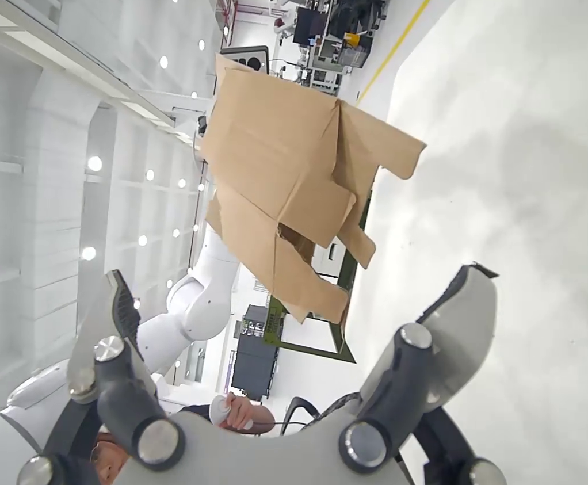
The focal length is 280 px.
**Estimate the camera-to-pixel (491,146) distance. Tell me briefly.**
Estimated at 27.2 centimetres.

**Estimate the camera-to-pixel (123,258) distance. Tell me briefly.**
Estimated at 516.9 centimetres.

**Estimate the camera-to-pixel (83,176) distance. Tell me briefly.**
Estimated at 410.9 centimetres.

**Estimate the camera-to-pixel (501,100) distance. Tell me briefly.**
Estimated at 26.4 centimetres.

